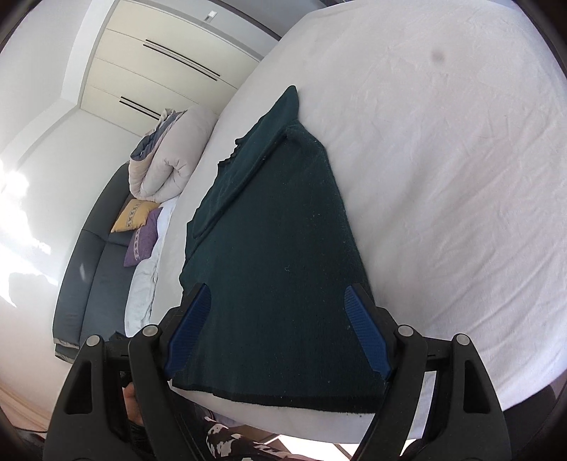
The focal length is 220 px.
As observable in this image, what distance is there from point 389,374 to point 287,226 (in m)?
0.215

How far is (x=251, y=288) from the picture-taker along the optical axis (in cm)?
27.7

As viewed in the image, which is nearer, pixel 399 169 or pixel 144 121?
pixel 399 169

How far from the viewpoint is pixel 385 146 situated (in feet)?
0.643

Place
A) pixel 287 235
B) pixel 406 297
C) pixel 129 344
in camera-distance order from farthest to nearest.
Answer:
pixel 287 235 > pixel 406 297 > pixel 129 344

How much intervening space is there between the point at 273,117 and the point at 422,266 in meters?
0.413

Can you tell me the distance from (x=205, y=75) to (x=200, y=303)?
316.3cm

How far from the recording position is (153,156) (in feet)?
4.541

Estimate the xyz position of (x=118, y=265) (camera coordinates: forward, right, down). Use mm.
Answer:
(1567, -1460, 305)

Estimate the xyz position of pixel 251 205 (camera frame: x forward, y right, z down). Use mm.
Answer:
(371, -49, -44)

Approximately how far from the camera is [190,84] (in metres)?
2.324

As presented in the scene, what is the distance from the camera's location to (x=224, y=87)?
8.095ft

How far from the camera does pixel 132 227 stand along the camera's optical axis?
158.3 centimetres

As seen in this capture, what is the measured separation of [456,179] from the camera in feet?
0.414

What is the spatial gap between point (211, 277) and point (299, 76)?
532 mm

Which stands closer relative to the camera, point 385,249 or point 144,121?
point 385,249

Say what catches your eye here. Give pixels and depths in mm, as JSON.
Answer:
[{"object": "grey sofa", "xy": [95, 280], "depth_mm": 1397}]

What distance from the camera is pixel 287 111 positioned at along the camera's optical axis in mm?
377
